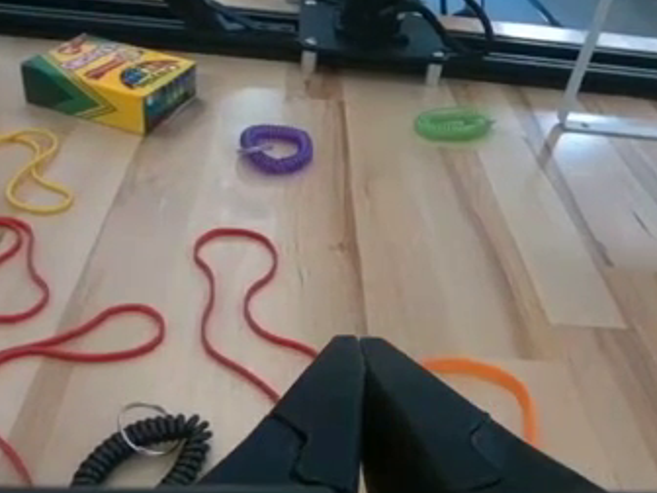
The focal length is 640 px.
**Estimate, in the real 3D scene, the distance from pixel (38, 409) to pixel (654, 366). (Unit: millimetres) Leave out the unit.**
273

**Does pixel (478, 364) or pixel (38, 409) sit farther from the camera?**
pixel (478, 364)

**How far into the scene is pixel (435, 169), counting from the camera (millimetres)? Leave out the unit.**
430

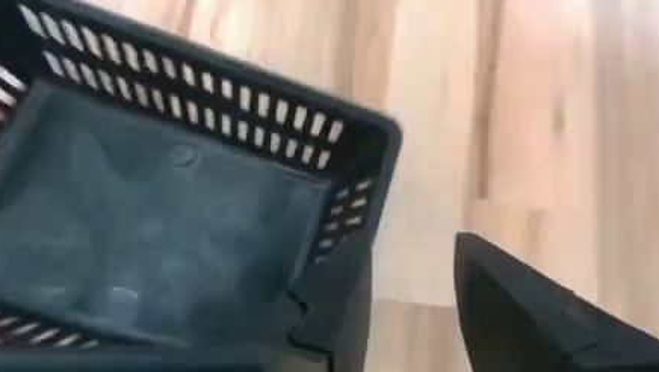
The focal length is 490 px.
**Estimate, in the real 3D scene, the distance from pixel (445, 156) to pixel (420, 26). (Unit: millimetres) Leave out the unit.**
68

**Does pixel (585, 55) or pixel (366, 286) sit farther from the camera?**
pixel (585, 55)

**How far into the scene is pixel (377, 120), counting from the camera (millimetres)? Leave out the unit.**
161

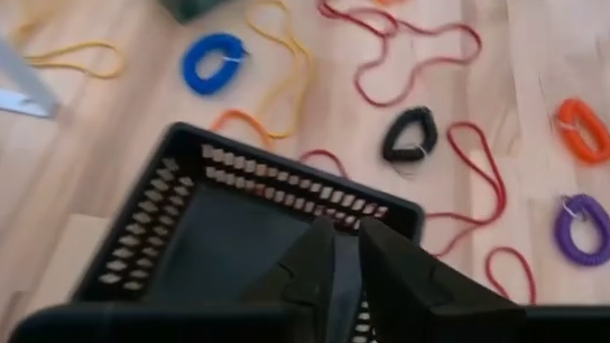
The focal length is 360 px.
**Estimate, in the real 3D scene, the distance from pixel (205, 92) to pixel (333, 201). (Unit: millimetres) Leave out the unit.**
135

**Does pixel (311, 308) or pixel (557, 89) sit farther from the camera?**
pixel (557, 89)

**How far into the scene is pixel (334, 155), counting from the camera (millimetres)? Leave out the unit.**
274

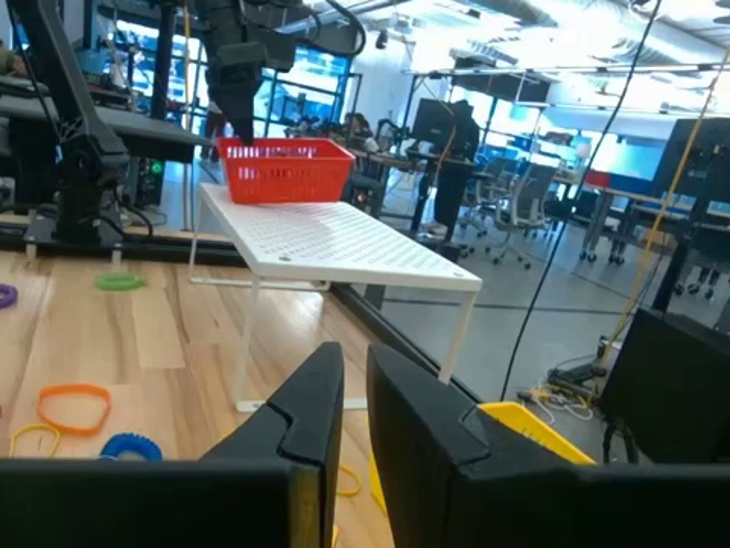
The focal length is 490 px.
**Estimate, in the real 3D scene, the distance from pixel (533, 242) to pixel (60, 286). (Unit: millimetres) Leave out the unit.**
4526

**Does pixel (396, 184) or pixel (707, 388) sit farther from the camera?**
pixel (396, 184)

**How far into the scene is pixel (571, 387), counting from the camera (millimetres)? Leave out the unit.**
2783

